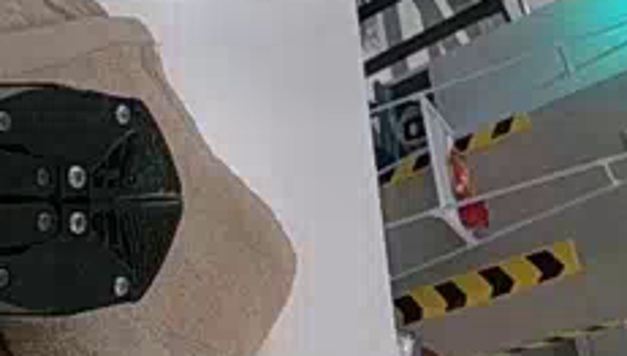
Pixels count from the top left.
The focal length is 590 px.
### Determine the distance from the point at x=544, y=31 to the point at x=576, y=254. Use m. A rough figure will do.
1.1 metres.

### Tell me the distance from the viewpoint to the point at x=576, y=254. Use m. A rough figure will do.
2.0 metres.

### What's the range from the camera to the point at x=503, y=123 in m? A rough figure will do.
2.4 metres.

### Seen from the camera, which is farther off, the point at x=555, y=50 or the point at x=199, y=58?
The point at x=555, y=50.

### how far behind the point at x=373, y=188, depth-wise, is the point at x=405, y=175 in m? A rough figure will do.
2.0 metres.

### distance the point at x=555, y=50 and the point at x=503, y=123
Use m. A rough figure will do.
0.4 metres.

### How far does the camera sit from the point at x=544, y=31 in m? A rough figure will do.
2.5 metres.

